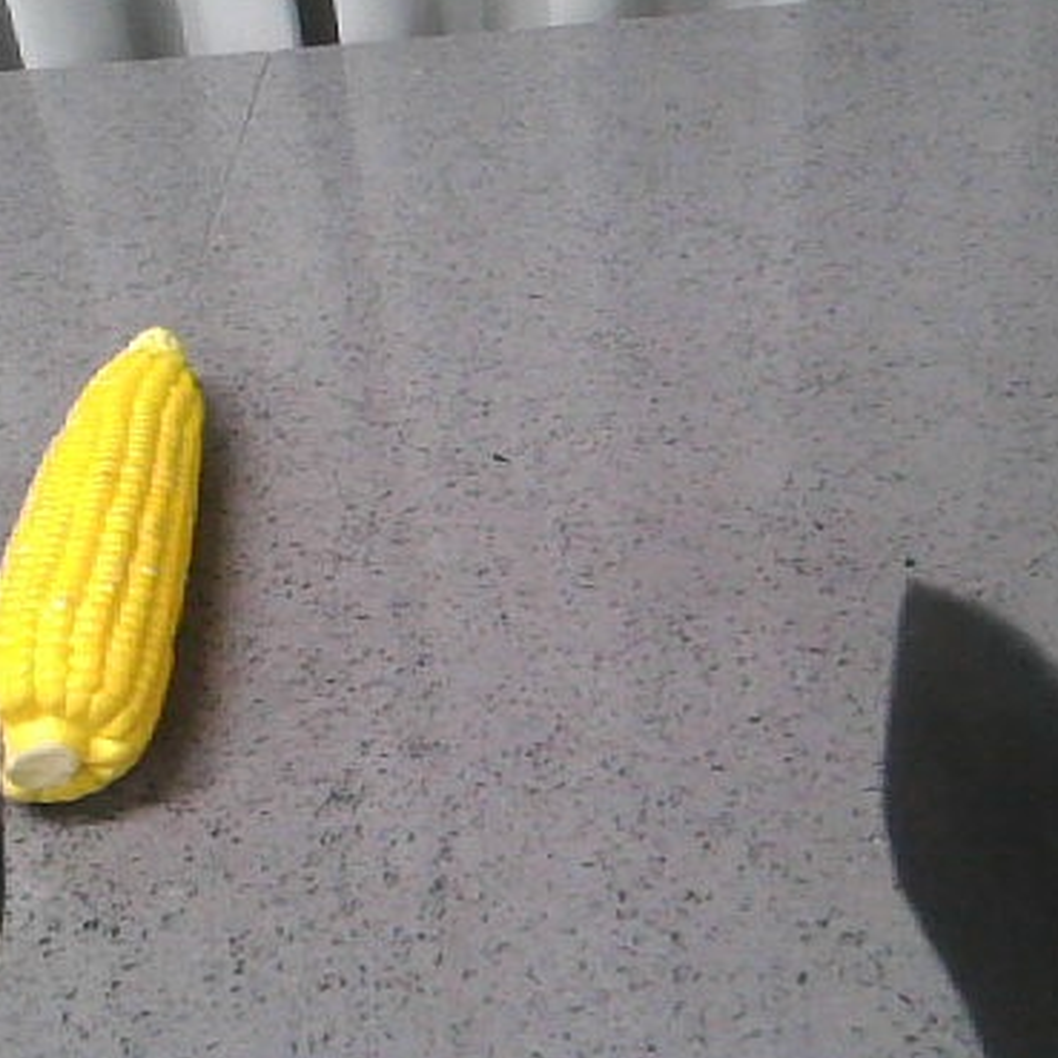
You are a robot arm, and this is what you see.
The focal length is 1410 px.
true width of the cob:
0.047m
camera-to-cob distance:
0.337m
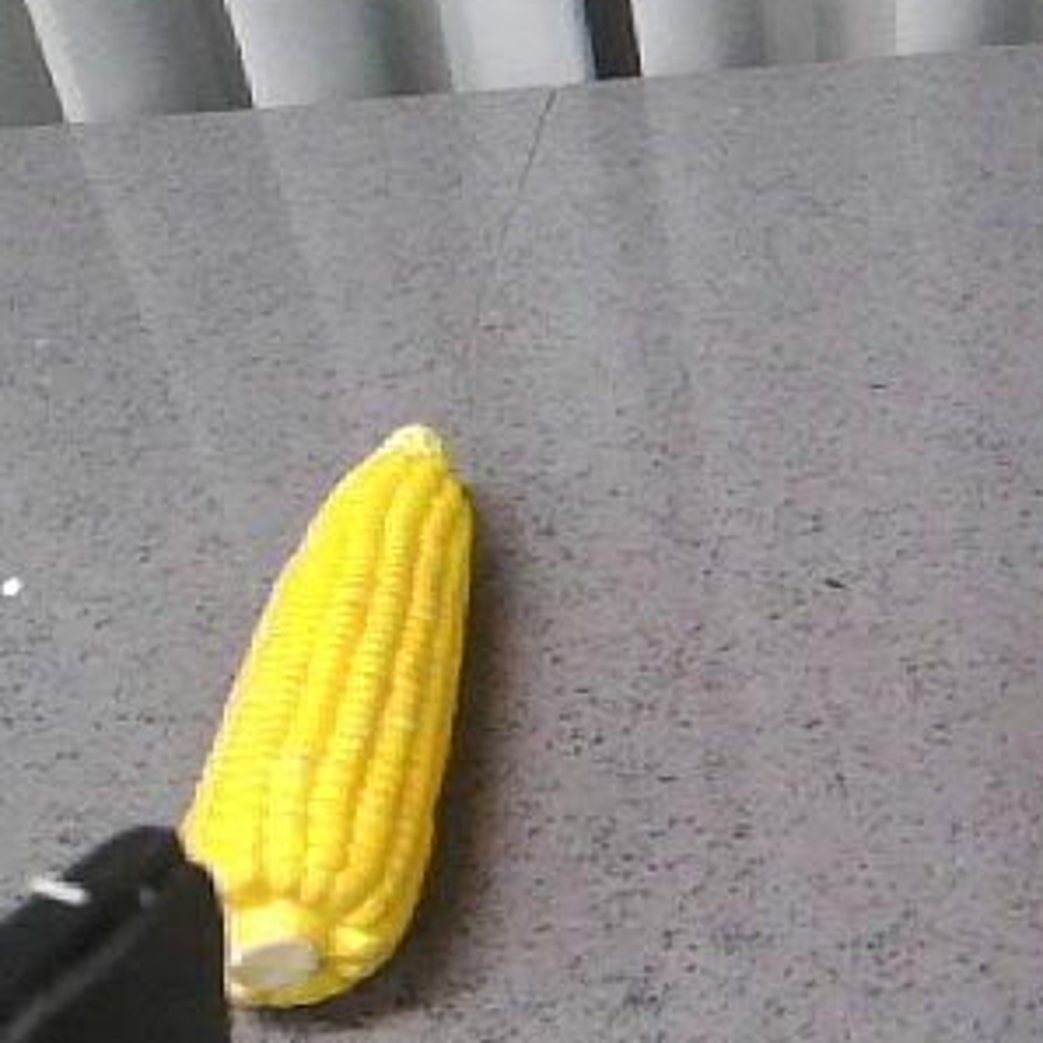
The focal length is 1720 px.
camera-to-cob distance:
0.334m
